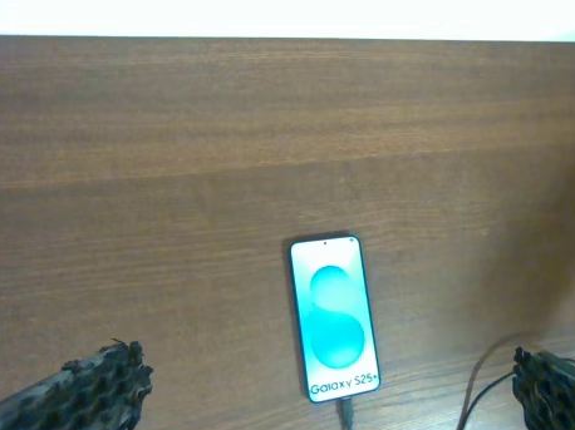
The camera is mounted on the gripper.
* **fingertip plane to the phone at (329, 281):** 27.7cm
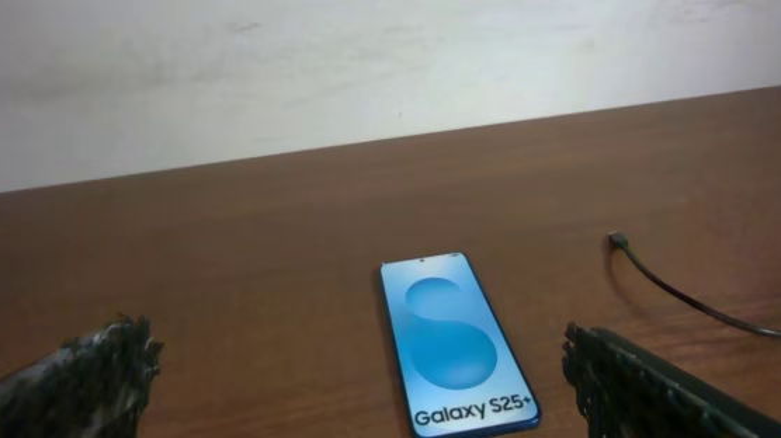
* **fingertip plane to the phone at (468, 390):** 12.2cm
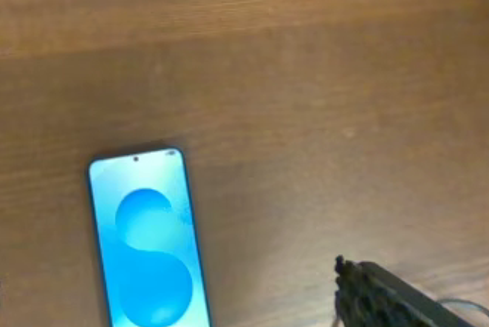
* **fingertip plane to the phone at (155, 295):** 18.8cm
